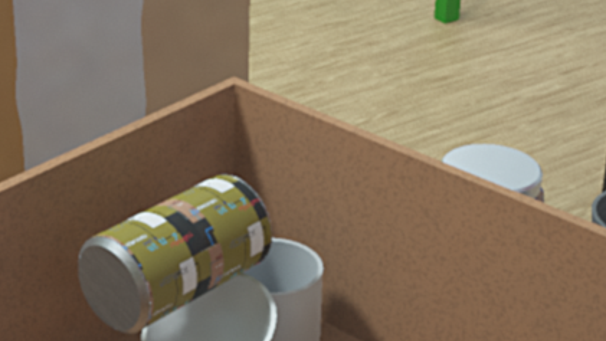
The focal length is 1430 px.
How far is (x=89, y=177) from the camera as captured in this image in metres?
0.971

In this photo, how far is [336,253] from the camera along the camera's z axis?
41.42 inches

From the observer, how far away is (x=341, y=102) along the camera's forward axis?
9.461ft

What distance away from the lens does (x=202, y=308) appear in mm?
990

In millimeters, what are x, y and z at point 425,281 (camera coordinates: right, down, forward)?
(84, 76, 1002)

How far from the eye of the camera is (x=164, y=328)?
3.208 feet

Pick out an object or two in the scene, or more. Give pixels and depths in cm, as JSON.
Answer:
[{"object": "can", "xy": [174, 253], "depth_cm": 89.9}, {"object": "bowl", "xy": [213, 334], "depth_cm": 97.8}]

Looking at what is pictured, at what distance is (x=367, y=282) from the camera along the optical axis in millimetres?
1041

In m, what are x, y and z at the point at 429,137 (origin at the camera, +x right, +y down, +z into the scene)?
(0.242, -0.064, 2.765)

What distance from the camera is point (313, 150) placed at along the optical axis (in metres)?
1.029

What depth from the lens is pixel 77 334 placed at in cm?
101.8
